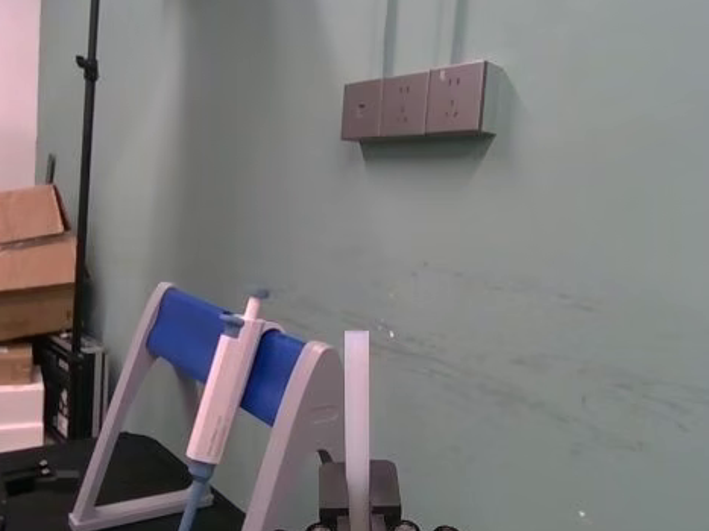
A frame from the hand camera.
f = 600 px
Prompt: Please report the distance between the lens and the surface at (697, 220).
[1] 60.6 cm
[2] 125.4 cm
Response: 1

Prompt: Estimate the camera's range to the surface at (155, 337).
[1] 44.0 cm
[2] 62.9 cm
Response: 2

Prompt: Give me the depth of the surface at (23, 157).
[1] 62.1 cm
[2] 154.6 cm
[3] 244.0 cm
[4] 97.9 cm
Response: 3

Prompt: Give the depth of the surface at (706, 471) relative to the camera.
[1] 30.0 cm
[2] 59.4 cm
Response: 2

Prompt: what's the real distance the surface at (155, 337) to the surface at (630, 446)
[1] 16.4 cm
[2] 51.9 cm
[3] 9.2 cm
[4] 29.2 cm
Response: 2

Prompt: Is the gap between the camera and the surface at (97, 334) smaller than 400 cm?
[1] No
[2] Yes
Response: 2

